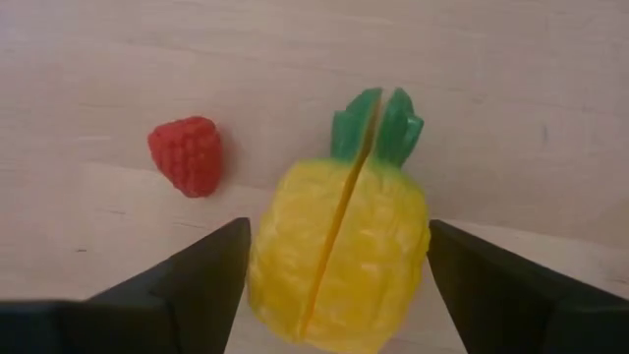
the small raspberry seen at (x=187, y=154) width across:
22 millimetres
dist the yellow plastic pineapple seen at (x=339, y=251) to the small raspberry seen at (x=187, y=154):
60 millimetres
